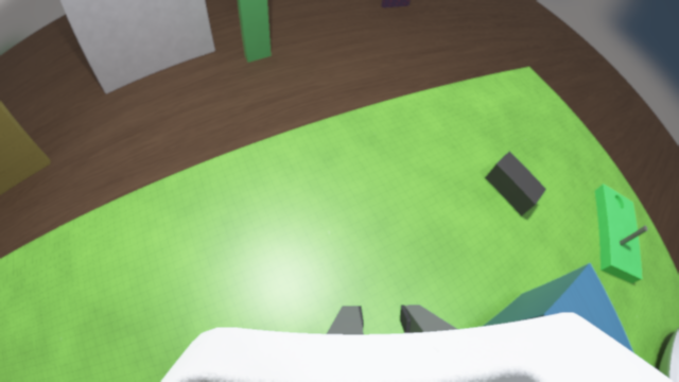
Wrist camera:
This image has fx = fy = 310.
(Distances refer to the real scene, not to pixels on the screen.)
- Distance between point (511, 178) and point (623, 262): 20.7 centimetres
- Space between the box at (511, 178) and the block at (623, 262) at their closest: 12.5 centimetres
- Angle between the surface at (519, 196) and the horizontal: 89°
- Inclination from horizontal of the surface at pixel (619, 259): 0°
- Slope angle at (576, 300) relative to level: 0°
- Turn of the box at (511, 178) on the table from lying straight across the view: 52°
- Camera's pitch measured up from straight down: 30°
